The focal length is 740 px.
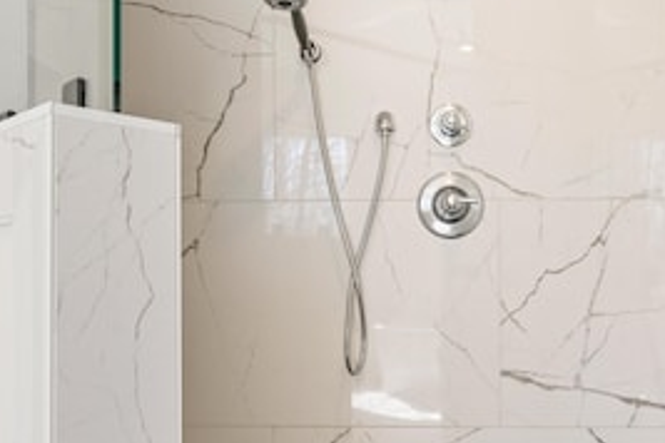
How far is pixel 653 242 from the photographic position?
166cm

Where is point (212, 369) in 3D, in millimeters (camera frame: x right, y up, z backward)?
(-278, -357, -1774)

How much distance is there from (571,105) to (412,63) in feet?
1.26

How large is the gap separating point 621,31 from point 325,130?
28.7 inches

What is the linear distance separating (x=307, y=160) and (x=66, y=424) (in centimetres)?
127

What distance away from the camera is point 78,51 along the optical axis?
0.80 metres

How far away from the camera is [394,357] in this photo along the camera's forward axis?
172 cm

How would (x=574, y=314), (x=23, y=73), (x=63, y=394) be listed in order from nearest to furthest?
1. (x=63, y=394)
2. (x=23, y=73)
3. (x=574, y=314)

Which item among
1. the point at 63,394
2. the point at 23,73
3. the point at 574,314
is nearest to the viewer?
the point at 63,394

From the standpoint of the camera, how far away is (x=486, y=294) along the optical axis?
5.57ft

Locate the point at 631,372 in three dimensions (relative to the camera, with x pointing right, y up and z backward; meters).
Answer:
(0.70, -0.35, -1.65)

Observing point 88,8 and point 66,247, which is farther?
point 88,8

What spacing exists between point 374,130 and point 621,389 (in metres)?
0.83

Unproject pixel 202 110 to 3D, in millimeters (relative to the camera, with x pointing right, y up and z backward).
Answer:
(-299, 258, -1805)

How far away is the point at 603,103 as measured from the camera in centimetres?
170

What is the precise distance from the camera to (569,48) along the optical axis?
171cm

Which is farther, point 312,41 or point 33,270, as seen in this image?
point 312,41

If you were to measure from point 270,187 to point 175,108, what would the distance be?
30 cm

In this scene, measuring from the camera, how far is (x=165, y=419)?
2.00 ft

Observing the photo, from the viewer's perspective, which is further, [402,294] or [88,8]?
[402,294]

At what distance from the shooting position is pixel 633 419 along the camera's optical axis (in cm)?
164

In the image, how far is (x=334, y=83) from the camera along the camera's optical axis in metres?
1.77

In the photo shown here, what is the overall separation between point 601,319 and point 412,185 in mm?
540
